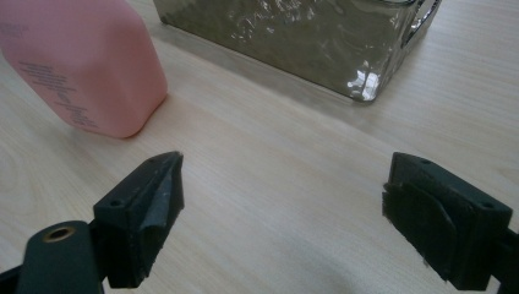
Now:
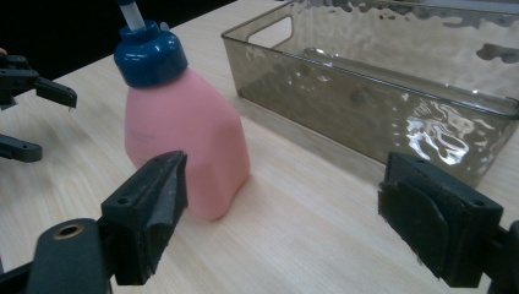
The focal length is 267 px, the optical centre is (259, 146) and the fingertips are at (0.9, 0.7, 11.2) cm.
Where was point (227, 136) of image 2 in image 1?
[126, 39]
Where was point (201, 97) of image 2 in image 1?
out of view
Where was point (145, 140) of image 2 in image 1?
[16, 33]
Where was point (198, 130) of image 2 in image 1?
[86, 25]
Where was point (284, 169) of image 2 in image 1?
[205, 89]
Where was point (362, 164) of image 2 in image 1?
[282, 80]
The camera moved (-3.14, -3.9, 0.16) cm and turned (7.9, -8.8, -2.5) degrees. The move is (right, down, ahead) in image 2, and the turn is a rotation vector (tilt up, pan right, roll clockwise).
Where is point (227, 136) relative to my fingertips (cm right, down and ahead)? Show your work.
In image 1: (126, 39)
Lens distortion: small
With the camera's turn undone = (126, 39) rotated by (-7.9, 8.8, 2.5) degrees = (182, 80)
Parallax in y = 80 - 136 = -56 px
Pixels from centre = 80 - 146 = -66 px
Depth = (focal length · move down - pixels from centre · move ahead) / parallax = (267 · (-3.9) - (-66) · 0.16) / (-56) = (-1041.3 - (-10.56)) / (-56) = -1030.74 / (-56) = 18.4 cm
Right of the camera = (x - centre x) · depth / focal length = (227 - 259) · 18.4 / 267 = -2.2 cm
Down from the camera = (y - centre y) · depth / focal length = (136 - 146) · 18.4 / 267 = -0.7 cm
Offset = (right, down, depth) - fingertips = (-2.2, -0.7, 18.4) - (0.9, 0.7, 11.2) = (-3.1, -1.4, 7.2) cm
Would closing now pinch that exact spot? no
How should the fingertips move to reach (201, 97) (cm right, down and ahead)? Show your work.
In image 1: out of view, so can't triangulate
Depth ≈ 16.2 cm
Right of the camera = (x - centre x) · depth / focal length = (201 - 259) · 16.2 / 267 = -3.5 cm
Down from the camera = (y - centre y) · depth / focal length = (97 - 146) · 16.2 / 267 = -3.0 cm
Offset = (right, down, depth) - fingertips = (-3.5, -3.0, 16.2) - (0.9, 0.7, 11.2) = (-4.4, -3.7, 5.0) cm
Would closing now pinch that exact spot? no
